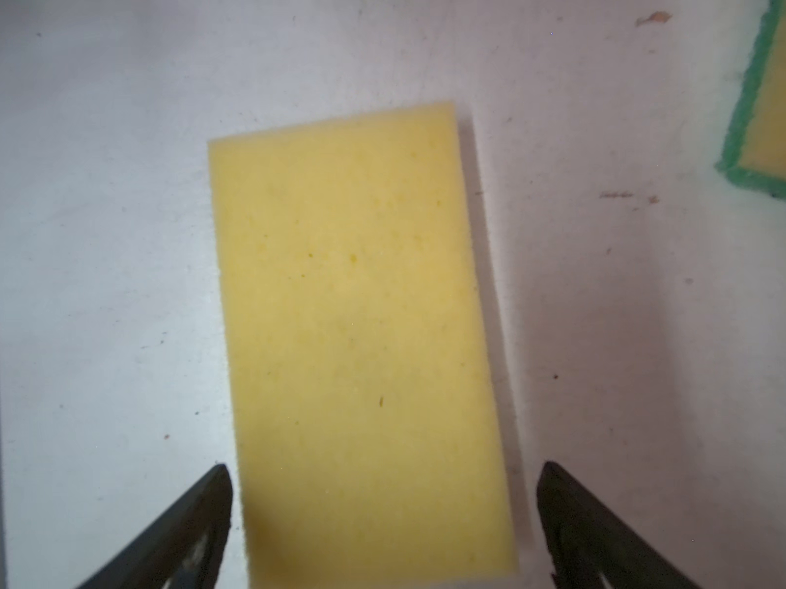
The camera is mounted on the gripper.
Looking at the image, how far left or right of the fingertips is the green-backed sponge @ (x=355, y=332)? Reply in plain English.
0.8cm to the left, roughly.
Should the gripper go up or down in the onboard camera view so it's aimed squarely at the green-backed sponge @ (x=355, y=332)? Reply in plain English.
Looks like up.
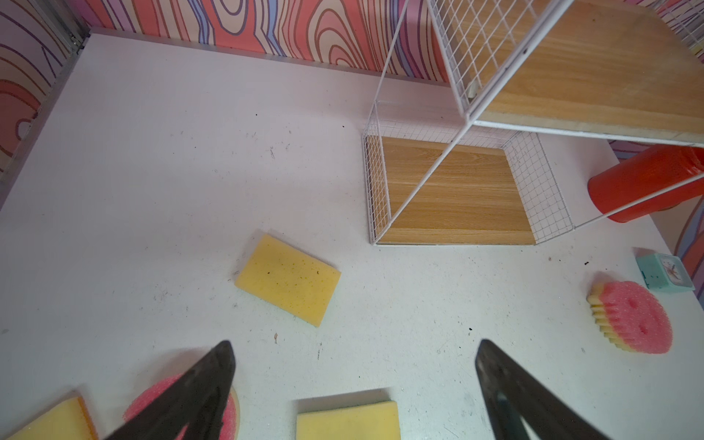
Looking at the image, how far left or right of the fingertips is the yellow-side-up sponge @ (x=348, y=420)? Reply in plain English.
0.5cm to the left, roughly.
Should the gripper go up or down in the onboard camera view so it's aimed squarely at the yellow-side-up sponge @ (x=348, y=420)? Reply in plain English.
Looks like down.
